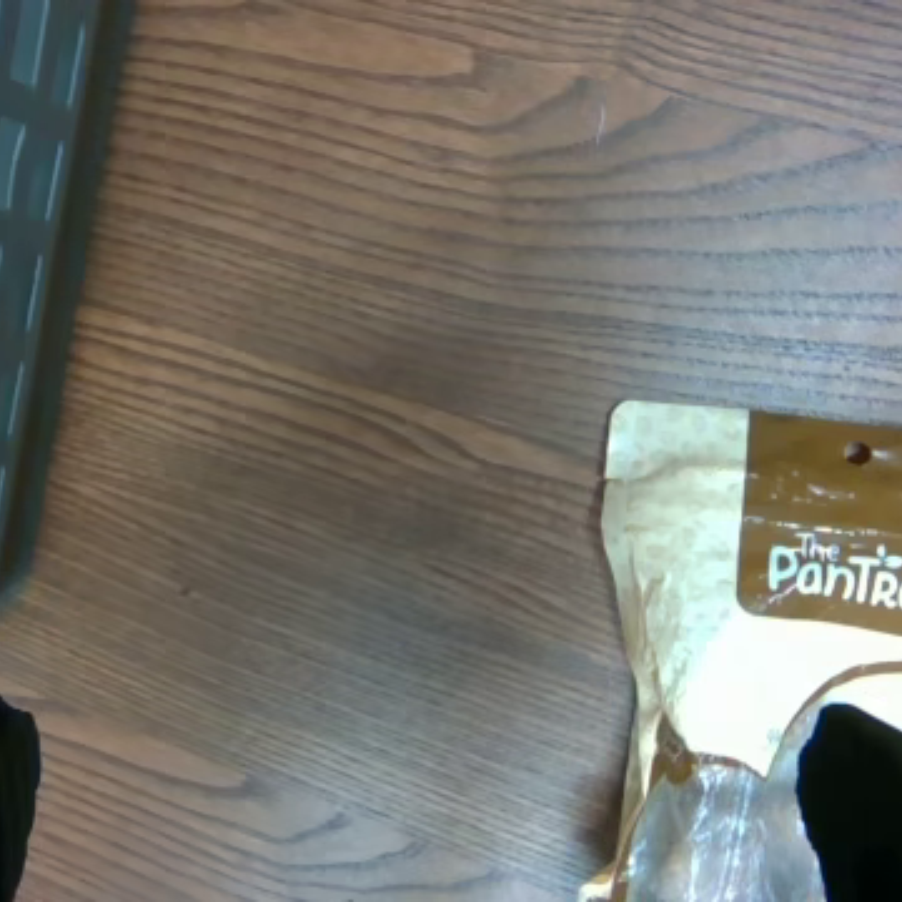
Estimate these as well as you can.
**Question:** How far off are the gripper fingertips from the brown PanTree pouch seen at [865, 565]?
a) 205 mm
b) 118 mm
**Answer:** a)

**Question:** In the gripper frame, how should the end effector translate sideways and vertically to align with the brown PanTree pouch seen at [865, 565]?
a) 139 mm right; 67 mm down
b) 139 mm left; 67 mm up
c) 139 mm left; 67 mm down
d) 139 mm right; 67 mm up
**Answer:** a)

